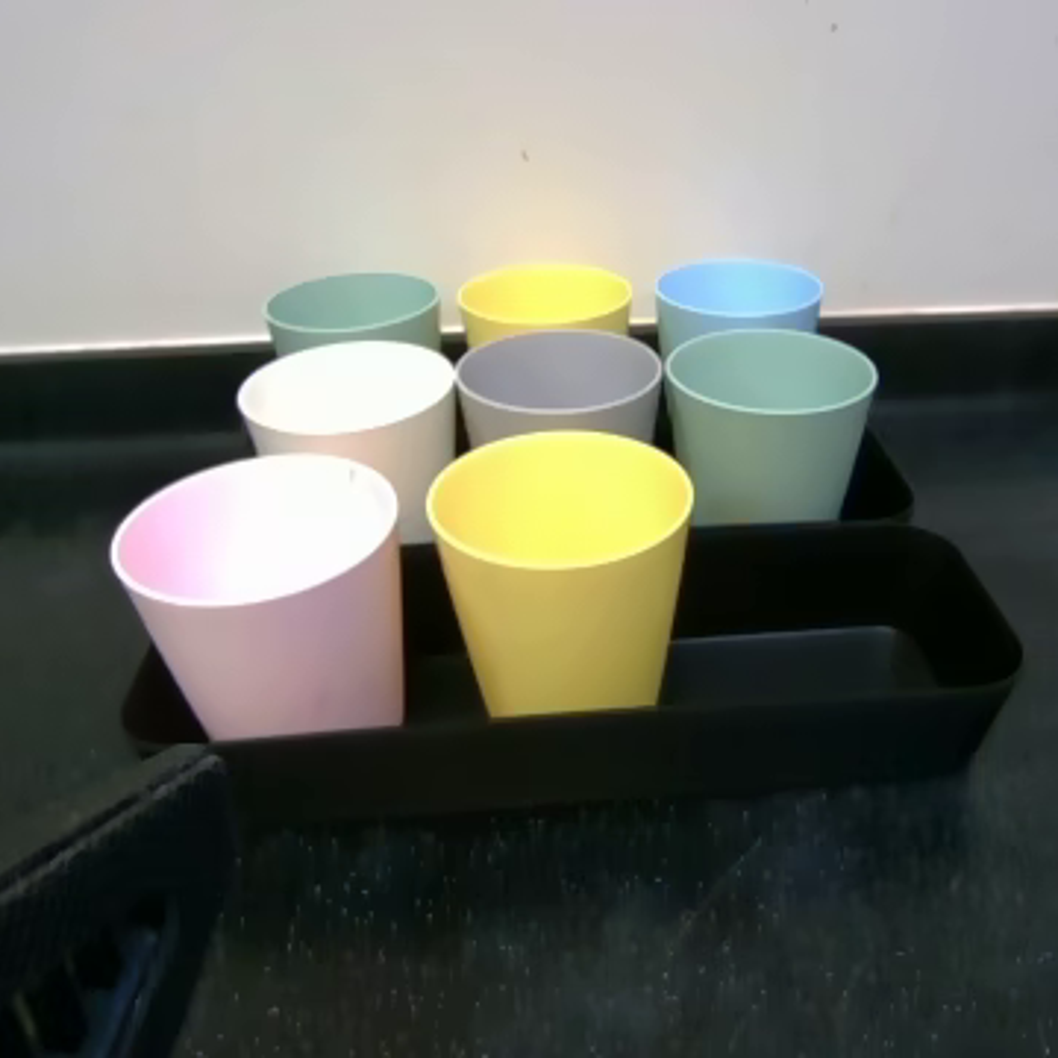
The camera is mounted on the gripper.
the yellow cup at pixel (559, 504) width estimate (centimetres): 6.3
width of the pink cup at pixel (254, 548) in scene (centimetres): 6.5
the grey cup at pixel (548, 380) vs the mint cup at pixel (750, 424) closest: mint cup
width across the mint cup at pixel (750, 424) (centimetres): 6.6
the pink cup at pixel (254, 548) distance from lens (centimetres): 28.7
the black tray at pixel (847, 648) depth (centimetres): 34.5
